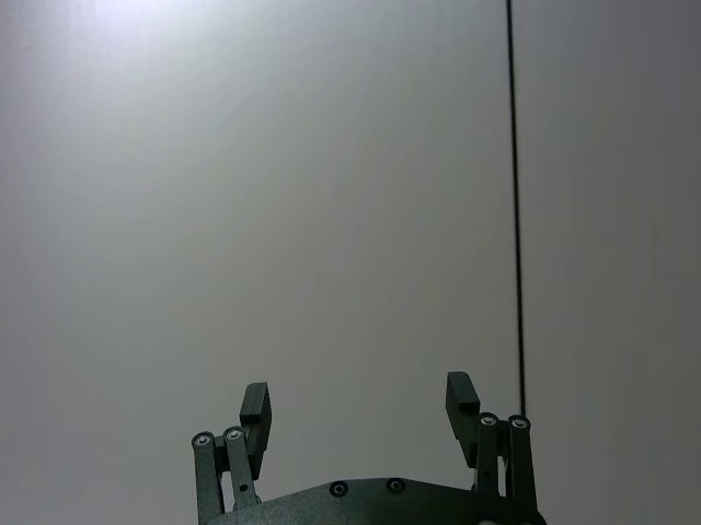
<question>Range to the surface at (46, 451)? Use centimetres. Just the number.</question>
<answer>56.5</answer>
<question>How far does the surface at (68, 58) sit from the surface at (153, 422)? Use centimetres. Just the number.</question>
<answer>45.5</answer>
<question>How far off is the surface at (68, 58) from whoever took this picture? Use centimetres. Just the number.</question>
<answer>52.0</answer>
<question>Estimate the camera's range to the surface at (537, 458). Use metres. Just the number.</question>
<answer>0.339</answer>
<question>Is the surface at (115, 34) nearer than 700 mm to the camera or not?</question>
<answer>yes</answer>
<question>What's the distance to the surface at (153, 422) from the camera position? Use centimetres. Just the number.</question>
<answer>51.4</answer>
